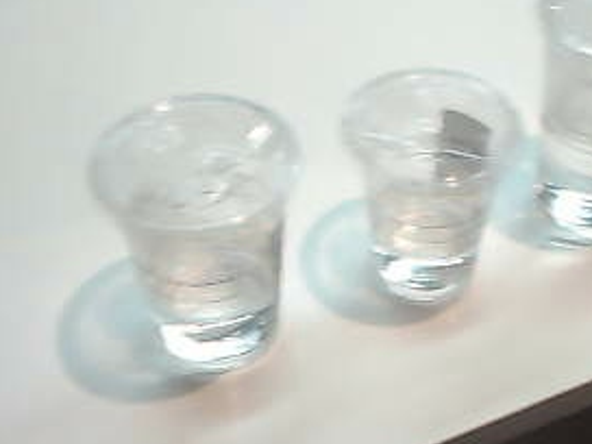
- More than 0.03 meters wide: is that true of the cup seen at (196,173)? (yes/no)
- Yes
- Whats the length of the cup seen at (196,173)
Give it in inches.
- 5.4 inches
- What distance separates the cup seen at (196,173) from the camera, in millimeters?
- 458 millimeters
